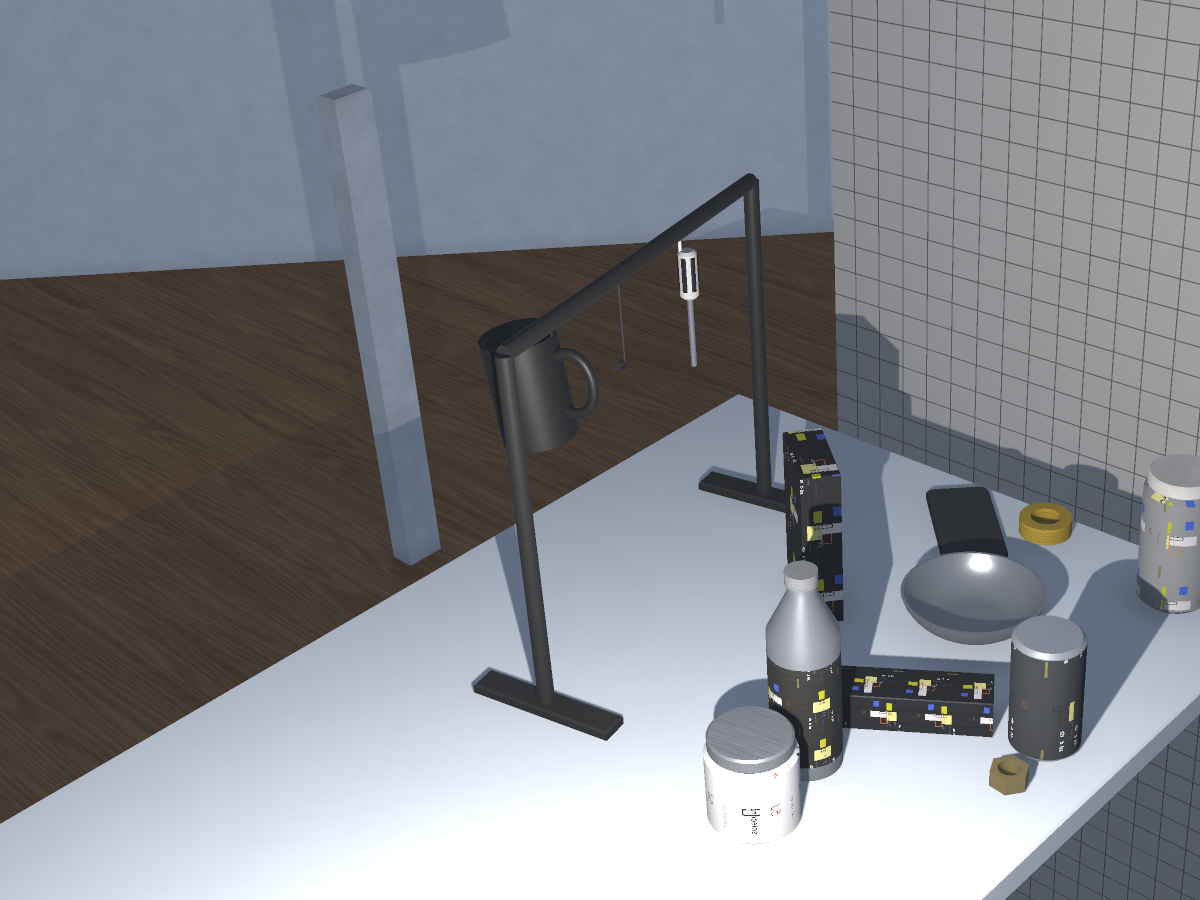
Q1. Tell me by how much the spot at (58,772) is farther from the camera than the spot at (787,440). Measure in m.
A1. 1.28 m

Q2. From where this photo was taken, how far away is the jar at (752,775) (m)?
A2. 1.54 m

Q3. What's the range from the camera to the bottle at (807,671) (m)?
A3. 1.58 m

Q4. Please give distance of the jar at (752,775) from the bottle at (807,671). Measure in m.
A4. 0.11 m

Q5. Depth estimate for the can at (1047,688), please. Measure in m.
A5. 1.59 m

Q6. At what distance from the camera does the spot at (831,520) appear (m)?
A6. 1.79 m

